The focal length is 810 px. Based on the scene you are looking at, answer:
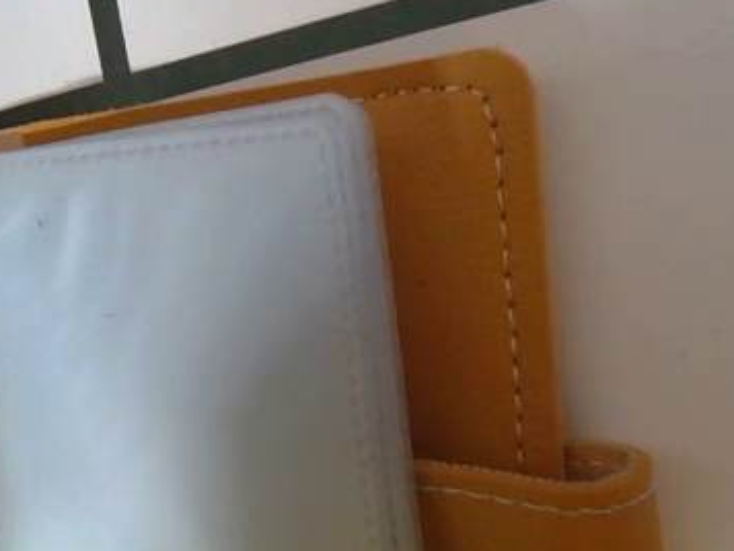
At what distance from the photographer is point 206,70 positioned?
96 mm

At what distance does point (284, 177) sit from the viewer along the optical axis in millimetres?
79

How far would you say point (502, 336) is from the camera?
80mm

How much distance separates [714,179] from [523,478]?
34mm

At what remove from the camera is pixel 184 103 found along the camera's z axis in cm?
9.5

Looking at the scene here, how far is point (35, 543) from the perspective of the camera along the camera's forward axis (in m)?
0.099

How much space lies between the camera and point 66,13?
0.101 m

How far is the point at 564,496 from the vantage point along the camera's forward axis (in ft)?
0.249

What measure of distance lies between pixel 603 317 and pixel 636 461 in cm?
1.5

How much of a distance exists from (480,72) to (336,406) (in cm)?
3.5

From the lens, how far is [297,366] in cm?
8.1

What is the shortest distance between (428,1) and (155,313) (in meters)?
0.044

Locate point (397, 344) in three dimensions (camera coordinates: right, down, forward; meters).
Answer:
(0.003, 0.007, 0.080)

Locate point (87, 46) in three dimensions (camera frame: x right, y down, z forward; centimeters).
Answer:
(-3.4, -2.8, 10.1)

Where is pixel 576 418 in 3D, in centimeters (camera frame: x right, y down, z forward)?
(2.2, 1.5, 8.5)

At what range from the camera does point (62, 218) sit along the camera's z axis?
0.293ft

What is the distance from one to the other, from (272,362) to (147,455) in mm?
20
